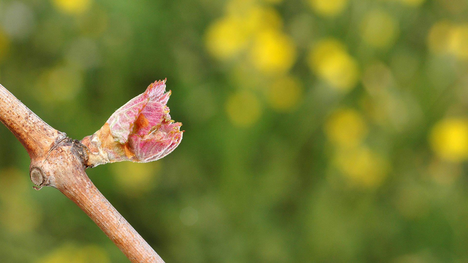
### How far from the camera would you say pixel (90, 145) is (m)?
0.138 m

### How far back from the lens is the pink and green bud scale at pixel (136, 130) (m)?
0.138 m

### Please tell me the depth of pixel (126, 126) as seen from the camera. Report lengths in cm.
13.6 cm

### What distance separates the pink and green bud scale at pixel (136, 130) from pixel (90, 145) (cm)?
1.0 cm

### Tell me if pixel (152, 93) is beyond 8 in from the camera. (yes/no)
No

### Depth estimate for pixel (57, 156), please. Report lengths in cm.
13.1 cm

